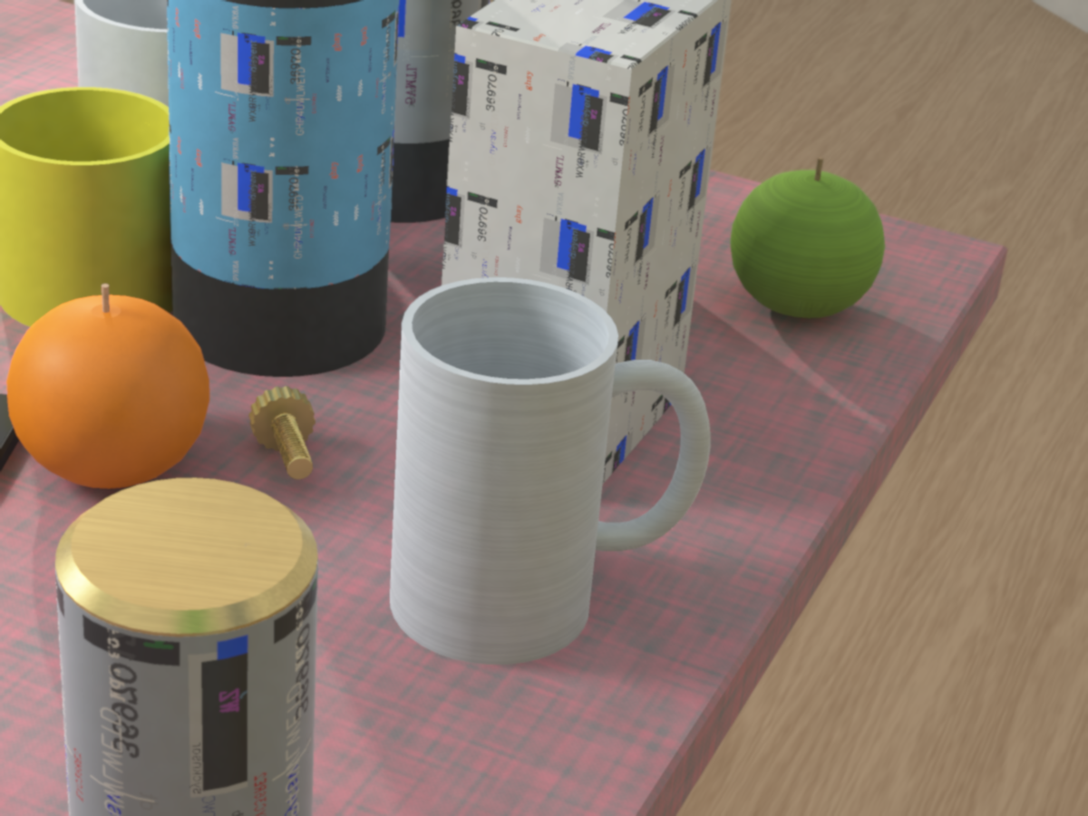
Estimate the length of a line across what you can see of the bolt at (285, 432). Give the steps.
True size ≈ 2.2 cm
Edges: (270, 448), (312, 408)
Apparent size = √((312 − 270)² + (448 − 408)²) = 58 px
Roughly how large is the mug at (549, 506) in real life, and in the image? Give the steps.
True size ≈ 12.2 cm
Edges: (543, 656), (560, 287)
Apparent size = √((560 − 543)² + (656 − 287)²) = 369 px
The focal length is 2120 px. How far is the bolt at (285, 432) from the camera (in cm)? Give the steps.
Distance from the camera = focal length × true size / apparent size = 2120 × 2.2 / 58 = 80.4 cm
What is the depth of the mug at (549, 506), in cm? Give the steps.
Distance from the camera = focal length × true size / apparent size = 2120 × 12.2 / 369 = 70.1 cm
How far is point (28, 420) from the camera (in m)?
0.739
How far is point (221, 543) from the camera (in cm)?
53.8
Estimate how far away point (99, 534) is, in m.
0.538
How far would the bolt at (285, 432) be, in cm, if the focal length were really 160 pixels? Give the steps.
Distance from the camera = focal length × true size / apparent size = 160 × 2.2 / 58 = 6.1 cm
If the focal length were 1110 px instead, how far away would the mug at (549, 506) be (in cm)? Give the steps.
Distance from the camera = focal length × true size / apparent size = 1110 × 12.2 / 369 = 36.7 cm
